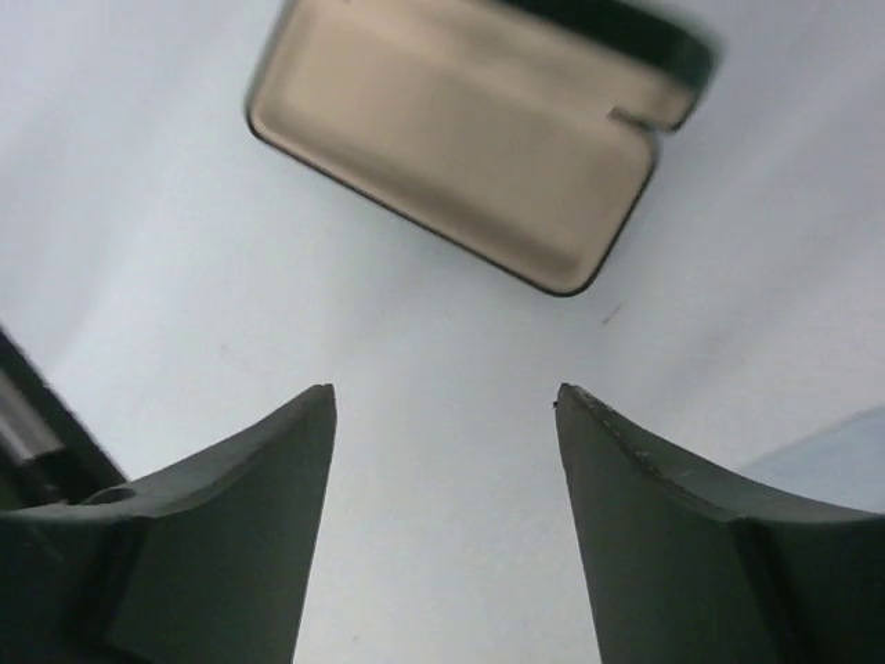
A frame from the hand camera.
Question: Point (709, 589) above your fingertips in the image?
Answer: no

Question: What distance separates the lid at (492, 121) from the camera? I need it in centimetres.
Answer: 21.8

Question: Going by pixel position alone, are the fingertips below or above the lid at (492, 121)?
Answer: below

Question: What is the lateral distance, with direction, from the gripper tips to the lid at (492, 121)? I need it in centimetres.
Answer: right 1.9

